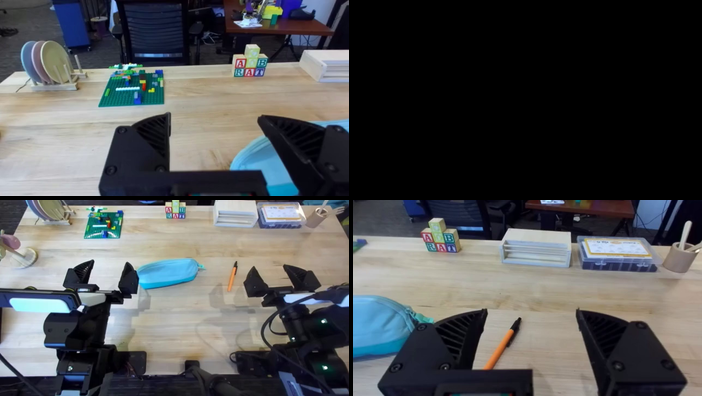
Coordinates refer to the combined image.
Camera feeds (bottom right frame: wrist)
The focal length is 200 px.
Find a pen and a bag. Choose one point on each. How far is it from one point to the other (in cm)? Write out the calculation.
Pen: at (501, 344), depth ≈ 33.1 cm
Bag: at (380, 325), depth ≈ 30.3 cm
Offset in the image plane ≈ 18.4 cm
Depth offset = 33.1 - 30.3 = 2.8 cm
Straight-line distance = √(offset in the image plane² + depth offset²) = √(18.4² + 2.8²) = 18.6 cm
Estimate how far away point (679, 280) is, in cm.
48.5
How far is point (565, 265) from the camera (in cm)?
52.6
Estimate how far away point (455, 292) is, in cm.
44.8
